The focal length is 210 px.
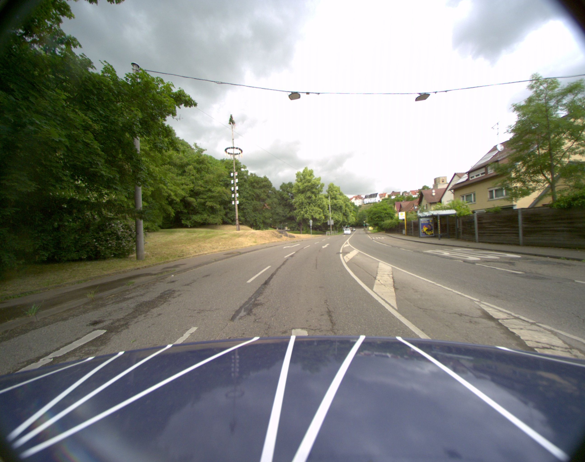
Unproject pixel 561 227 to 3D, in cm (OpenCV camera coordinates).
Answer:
(1239, -24, 949)

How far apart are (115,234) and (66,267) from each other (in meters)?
2.26

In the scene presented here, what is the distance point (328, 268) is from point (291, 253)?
589cm

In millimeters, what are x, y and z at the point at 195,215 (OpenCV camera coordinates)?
(-17612, -3117, 36804)

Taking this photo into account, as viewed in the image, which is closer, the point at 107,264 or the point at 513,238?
the point at 107,264

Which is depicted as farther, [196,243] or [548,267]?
[196,243]

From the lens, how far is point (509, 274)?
275 inches

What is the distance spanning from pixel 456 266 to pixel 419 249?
646cm

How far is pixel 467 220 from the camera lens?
633 inches

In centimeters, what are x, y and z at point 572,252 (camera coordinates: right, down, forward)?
(1240, 86, 913)

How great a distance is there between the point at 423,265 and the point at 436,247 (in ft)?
25.4

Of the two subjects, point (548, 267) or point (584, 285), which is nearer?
point (584, 285)

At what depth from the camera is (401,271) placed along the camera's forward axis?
7.92 metres

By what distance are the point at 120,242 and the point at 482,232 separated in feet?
72.7

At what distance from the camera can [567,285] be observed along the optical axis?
549 centimetres

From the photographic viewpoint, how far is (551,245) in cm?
994

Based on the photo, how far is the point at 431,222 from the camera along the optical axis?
22286 mm

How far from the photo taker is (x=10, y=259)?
5.78 m

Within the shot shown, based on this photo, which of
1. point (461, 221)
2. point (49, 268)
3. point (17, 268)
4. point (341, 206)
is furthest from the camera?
point (341, 206)

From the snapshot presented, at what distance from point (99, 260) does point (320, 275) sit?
10.7m

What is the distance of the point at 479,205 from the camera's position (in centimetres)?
2636

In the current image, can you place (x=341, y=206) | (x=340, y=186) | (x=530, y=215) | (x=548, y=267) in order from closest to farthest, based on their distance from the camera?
(x=548, y=267) < (x=530, y=215) < (x=341, y=206) < (x=340, y=186)

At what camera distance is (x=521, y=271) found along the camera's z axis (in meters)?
7.09
